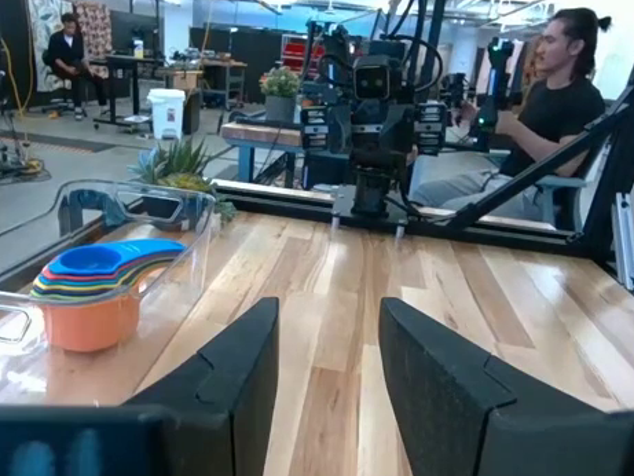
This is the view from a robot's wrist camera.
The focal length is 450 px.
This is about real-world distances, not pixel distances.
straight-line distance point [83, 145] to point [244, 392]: 15 feet.
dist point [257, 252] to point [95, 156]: 12 feet.
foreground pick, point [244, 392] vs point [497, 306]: Point [244, 392].
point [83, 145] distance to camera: 13 feet.
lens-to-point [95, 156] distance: 12 feet.
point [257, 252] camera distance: 2 feet.
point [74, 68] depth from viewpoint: 13 feet.
